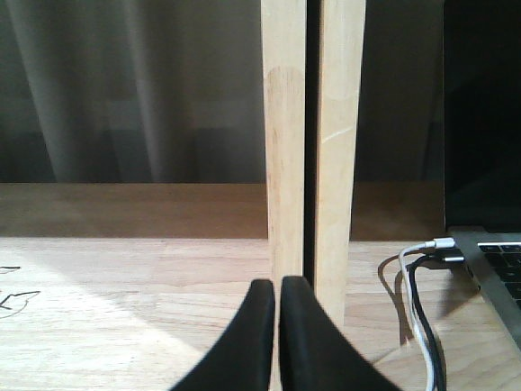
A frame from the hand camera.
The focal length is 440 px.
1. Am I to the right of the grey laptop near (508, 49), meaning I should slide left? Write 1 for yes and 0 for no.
0
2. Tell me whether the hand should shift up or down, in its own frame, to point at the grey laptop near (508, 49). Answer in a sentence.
For pointing at the grey laptop near (508, 49), the required vertical shift in the tool frame is up.
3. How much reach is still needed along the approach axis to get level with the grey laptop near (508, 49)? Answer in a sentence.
The approach depth from the fingertips to the grey laptop near (508, 49) is about 0.319 meters.
